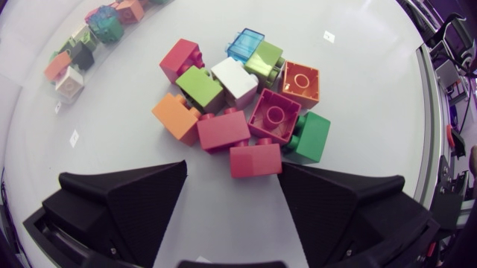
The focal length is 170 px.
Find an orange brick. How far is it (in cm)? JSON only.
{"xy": [177, 117], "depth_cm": 10.9}
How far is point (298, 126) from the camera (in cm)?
11.4
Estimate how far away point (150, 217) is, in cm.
6.1
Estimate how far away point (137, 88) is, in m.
0.152
